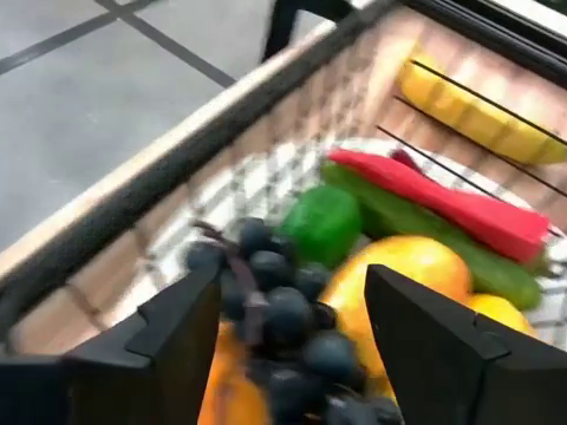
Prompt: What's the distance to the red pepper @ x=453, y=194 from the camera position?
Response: About 0.258m.

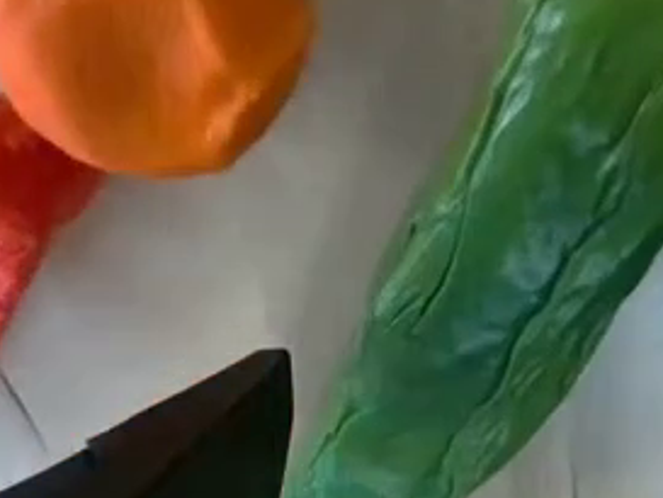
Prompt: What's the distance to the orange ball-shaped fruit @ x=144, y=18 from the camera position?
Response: About 0.101m.

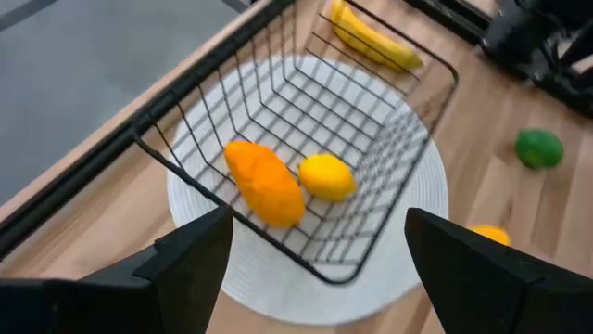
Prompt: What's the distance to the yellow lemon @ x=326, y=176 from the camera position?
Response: About 0.340m.

